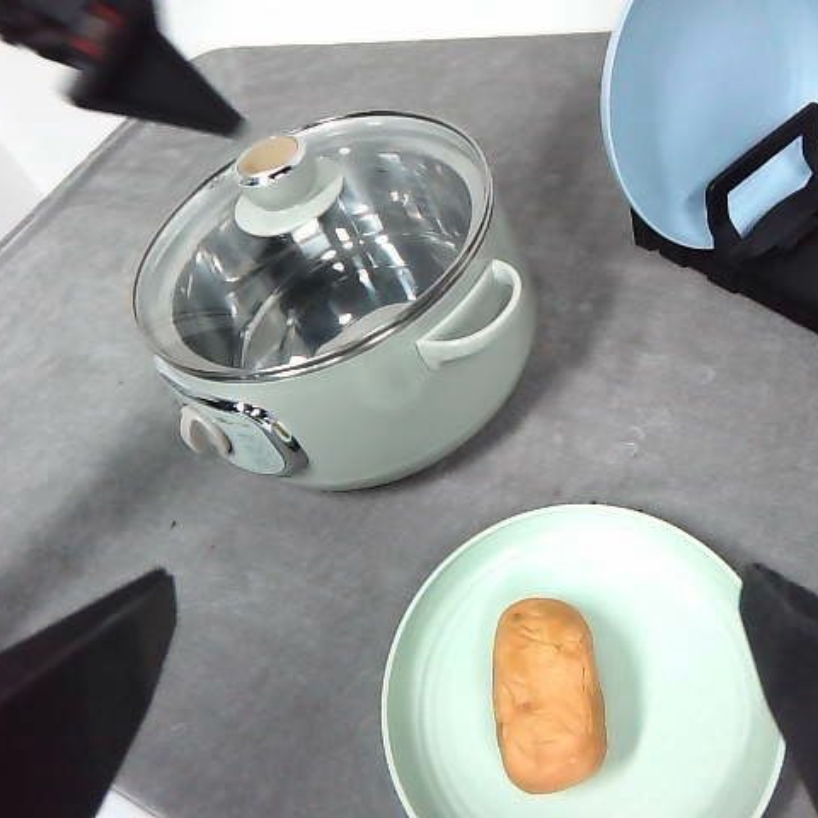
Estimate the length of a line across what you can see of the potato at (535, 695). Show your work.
Physical size ~ 5.1 cm
Edges: (493, 702), (600, 686)
Size in the image = sqrt((600 - 493)**2 + (702 - 686)**2) = 108 px
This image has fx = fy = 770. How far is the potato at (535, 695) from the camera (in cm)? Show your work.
Depth = focal length * physical size / size in the image = 770 * 5.1 / 108 = 36.4 cm
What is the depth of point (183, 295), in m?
0.522
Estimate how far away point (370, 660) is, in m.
0.449
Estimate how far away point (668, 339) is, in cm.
53.0
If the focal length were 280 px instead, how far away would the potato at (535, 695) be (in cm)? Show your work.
Depth = focal length * physical size / size in the image = 280 * 5.1 / 108 = 13.2 cm
